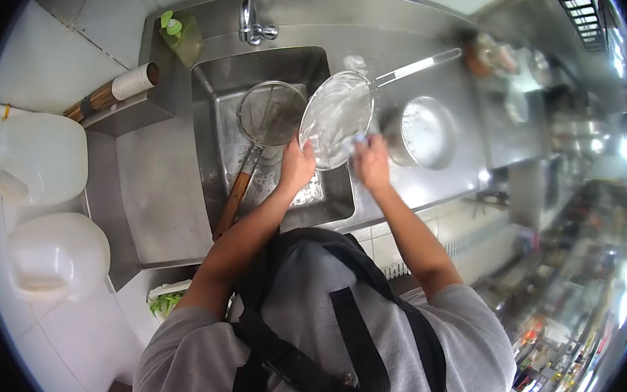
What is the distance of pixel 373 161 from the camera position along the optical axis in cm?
46.6

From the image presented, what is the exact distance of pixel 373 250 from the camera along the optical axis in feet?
5.00

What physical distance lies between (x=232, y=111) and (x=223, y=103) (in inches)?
1.81

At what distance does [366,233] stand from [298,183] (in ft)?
3.95

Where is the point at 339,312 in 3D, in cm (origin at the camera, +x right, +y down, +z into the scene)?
(2.5, 11.5, 19.9)

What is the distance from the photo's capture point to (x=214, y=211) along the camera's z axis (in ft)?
1.81

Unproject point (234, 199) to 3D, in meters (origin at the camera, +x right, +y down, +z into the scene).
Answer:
(-0.199, 0.011, 0.546)

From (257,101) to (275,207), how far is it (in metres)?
0.47

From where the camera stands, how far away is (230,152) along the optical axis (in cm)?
72.8

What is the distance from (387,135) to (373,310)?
0.44 meters

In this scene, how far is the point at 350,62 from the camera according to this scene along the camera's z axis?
1.712ft

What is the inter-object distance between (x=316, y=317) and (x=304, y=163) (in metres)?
0.27

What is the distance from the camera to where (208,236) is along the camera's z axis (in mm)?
490

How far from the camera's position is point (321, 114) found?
1.460 ft

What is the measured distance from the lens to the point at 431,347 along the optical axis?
0.535 ft

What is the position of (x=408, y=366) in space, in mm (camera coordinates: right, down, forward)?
(80, 150, 140)

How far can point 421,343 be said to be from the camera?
17.1 cm
